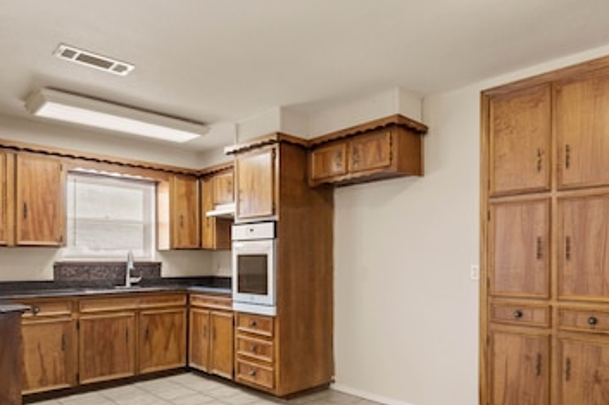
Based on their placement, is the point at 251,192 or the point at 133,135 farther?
the point at 133,135

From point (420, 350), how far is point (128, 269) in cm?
352

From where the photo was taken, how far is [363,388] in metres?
4.19

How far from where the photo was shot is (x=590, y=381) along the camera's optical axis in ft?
8.85

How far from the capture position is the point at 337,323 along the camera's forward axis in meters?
4.52

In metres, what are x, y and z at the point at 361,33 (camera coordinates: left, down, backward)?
(-0.38, -1.02, -3.01)

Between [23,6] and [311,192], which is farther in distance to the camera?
[311,192]

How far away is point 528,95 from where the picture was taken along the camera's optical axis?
3.28 metres

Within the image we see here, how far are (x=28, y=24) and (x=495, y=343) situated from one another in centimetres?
366

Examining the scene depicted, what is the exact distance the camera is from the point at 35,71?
12.8 ft

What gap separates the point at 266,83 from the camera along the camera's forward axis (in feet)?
12.9

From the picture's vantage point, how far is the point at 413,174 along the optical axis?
3.87m

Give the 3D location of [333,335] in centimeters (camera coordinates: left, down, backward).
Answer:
(-31, 134, -453)

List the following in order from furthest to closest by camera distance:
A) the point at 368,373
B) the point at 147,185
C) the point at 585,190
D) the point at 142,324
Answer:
the point at 147,185, the point at 142,324, the point at 368,373, the point at 585,190

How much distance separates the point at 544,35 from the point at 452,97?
3.22ft

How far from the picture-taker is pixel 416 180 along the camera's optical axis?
3.94 meters

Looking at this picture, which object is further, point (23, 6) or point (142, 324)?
point (142, 324)

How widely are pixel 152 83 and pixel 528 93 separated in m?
2.90

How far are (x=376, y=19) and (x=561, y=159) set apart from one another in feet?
5.03

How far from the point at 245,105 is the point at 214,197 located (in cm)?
161

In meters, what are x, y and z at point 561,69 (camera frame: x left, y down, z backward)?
(-1.77, -0.90, -3.11)

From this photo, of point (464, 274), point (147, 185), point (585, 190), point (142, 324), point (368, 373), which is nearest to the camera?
point (585, 190)

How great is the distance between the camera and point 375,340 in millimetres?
4135
